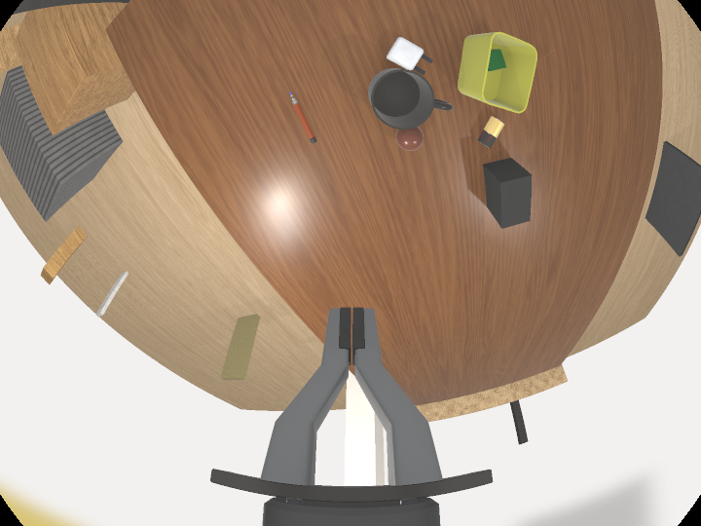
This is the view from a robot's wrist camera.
The estimated depth of the pen near 303,120 from the camera is 35.4 cm.
Along the camera's viewing axis, the ball near 410,138 is 34.2 cm out.
The camera sees the plug near 407,55 at a depth of 27.2 cm.
The Euclidean distance from the battery near 491,131 to the mug near 403,98 measures 14.9 cm.
The box near 508,192 lies at roughly 35.7 cm from the camera.
The direct distance between the bin near 499,82 and the pen near 303,120 works out to 31.9 cm.
